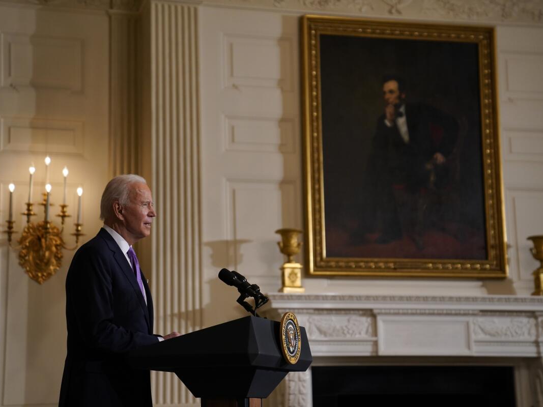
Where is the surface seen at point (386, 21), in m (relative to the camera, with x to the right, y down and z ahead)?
(0.93, -1.47, 13.43)

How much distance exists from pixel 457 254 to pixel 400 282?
56 centimetres

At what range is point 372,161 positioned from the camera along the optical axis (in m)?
13.0

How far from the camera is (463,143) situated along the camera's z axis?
1339 centimetres

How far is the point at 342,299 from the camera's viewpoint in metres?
11.7

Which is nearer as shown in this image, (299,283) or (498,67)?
(299,283)

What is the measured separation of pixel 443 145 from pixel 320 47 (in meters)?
1.26

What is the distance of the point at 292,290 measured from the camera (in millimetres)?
11656

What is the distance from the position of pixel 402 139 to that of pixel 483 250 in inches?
42.8

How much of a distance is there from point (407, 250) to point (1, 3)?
3.61m

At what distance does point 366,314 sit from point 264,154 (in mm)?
1595

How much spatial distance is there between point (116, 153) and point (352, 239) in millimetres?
1902

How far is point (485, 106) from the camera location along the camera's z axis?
1356cm

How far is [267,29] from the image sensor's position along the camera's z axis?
13086 millimetres

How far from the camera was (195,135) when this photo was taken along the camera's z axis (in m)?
12.4

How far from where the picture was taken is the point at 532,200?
44.2ft

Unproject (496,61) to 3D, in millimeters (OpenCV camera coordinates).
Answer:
(1857, -1174, 13713)

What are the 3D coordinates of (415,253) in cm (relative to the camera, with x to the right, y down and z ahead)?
(111, 39, 1280)

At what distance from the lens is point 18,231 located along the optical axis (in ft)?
39.1
